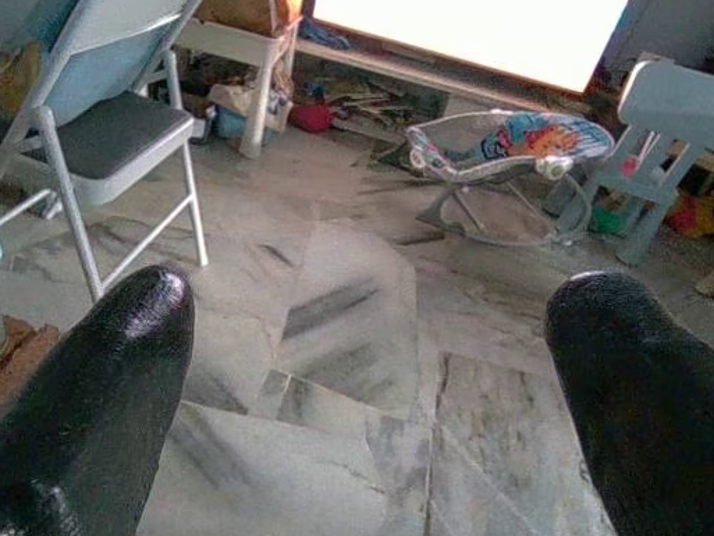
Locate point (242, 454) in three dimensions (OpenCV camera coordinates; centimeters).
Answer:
(-20.5, 33.4, 99.0)

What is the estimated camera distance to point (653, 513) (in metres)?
0.073

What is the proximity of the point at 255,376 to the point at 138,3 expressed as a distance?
0.703 m

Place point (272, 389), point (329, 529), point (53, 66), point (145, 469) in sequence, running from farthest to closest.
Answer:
1. point (272, 389)
2. point (329, 529)
3. point (53, 66)
4. point (145, 469)

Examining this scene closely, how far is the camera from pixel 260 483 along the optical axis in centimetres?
95.2

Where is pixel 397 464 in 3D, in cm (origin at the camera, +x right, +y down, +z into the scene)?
(7.5, 37.1, 106.1)

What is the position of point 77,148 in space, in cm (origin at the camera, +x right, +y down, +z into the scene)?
(-46.7, -19.9, 91.7)

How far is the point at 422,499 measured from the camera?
3.328 feet

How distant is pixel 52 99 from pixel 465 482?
37.86 inches

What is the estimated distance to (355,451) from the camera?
41.72 inches

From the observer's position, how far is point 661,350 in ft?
0.261

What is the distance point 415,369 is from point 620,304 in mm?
1216

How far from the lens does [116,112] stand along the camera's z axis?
1.059 metres

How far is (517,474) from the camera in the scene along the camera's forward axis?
111.4 centimetres

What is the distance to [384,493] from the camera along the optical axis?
1.002 metres

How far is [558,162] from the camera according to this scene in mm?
1759

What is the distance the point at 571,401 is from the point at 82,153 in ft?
3.190

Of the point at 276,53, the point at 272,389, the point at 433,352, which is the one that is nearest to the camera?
the point at 272,389

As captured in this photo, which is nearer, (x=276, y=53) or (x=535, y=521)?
(x=535, y=521)

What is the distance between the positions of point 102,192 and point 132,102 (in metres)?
0.317

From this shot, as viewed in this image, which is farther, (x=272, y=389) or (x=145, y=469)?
(x=272, y=389)

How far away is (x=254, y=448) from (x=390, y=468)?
256 mm

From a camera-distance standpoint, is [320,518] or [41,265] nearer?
[320,518]
